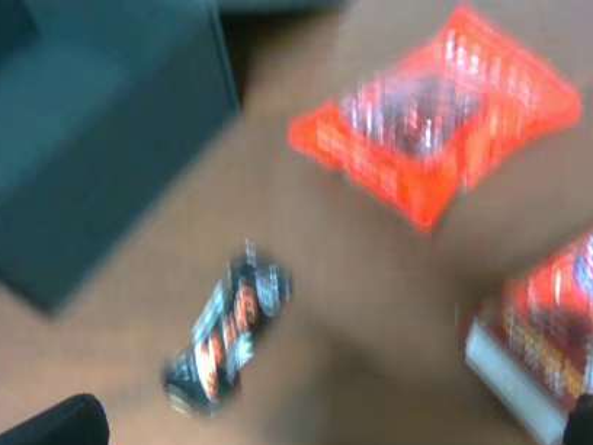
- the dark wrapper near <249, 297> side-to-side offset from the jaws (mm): left by 42
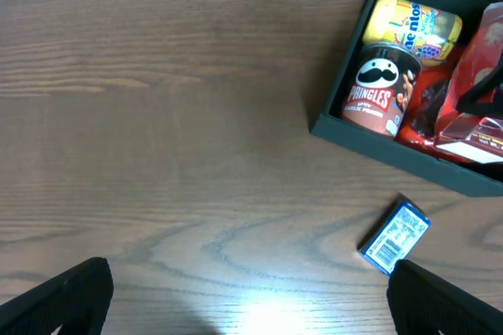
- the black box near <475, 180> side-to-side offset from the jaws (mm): right by 217
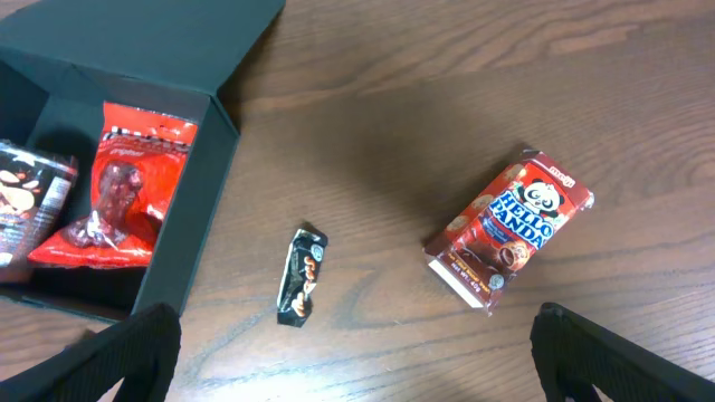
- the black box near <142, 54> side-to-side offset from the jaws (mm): left by 175
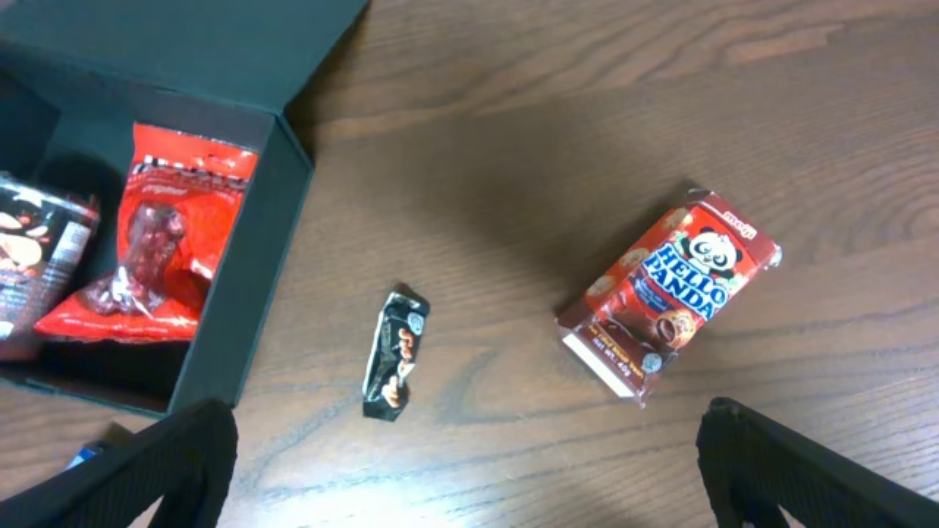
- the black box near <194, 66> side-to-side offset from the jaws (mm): left by 169
